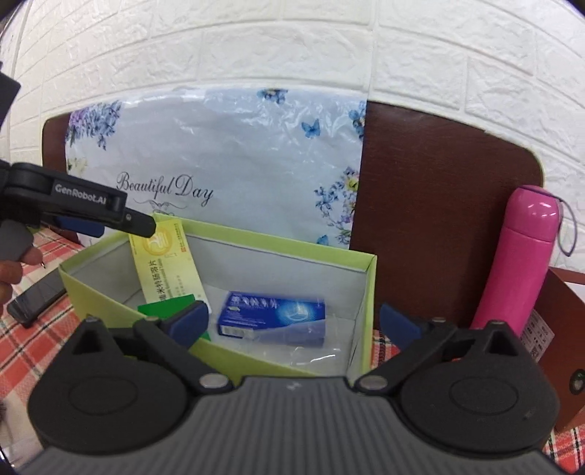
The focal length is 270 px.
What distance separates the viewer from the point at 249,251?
300 mm

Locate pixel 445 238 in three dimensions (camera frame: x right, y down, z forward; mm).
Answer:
(156, 2, 249)

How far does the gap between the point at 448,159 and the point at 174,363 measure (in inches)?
10.47

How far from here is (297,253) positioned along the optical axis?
28.5 centimetres

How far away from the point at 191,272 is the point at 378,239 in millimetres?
203

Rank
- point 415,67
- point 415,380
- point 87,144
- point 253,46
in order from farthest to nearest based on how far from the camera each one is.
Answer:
1. point 87,144
2. point 253,46
3. point 415,67
4. point 415,380

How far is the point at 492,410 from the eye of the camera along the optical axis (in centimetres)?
3.7

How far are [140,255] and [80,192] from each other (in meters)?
0.16

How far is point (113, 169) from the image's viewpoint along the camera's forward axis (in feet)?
1.07

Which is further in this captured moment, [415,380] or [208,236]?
[208,236]

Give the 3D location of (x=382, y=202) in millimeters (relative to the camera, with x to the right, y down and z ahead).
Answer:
(87, -34, 256)

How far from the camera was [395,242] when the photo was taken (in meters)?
0.27

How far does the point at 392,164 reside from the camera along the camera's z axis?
0.24 meters

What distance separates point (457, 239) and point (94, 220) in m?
0.31

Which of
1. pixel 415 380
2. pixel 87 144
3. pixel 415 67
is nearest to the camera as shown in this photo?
pixel 415 380

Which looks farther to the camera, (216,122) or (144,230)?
(216,122)

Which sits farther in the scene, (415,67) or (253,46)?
(253,46)

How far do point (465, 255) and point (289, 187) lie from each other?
20.3cm

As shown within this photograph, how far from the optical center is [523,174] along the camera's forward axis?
20.4cm

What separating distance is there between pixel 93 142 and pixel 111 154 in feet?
0.17

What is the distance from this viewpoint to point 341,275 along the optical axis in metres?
0.28

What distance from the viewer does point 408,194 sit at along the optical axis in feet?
0.81

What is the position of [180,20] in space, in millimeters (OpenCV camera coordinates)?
(-150, -287, 252)
